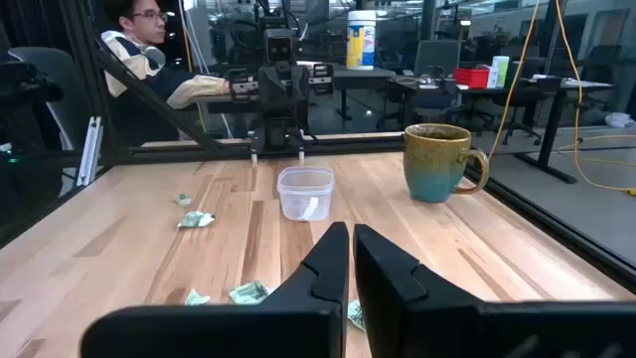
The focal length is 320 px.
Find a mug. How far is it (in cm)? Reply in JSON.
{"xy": [438, 152], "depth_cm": 47.4}
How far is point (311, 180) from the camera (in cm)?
50.0
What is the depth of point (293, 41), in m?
0.561
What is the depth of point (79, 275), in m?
0.364
